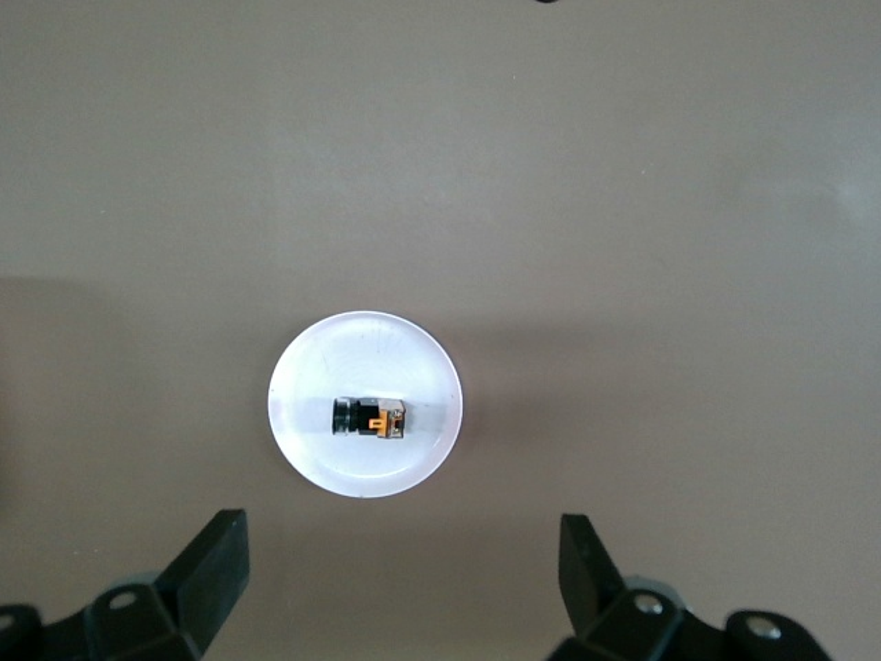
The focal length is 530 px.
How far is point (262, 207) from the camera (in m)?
0.495
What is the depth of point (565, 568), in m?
0.144
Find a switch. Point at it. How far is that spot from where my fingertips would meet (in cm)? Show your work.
Where the fingertips would meet: at (408, 526), depth ≈ 16.4 cm
Switch: at (368, 416), depth ≈ 49.4 cm
Forward = object depth - fingertip depth = 49.4 - 16.4 = 33.0 cm
Right of the fingertips ≈ -5.9 cm
Down from the fingertips ≈ 1.8 cm
Total distance = sqrt(forward^2 + right^2 + down^2) = sqrt(33.0^2 + (-5.9)^2 + 1.8^2) = 33.6 cm
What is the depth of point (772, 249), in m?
0.520
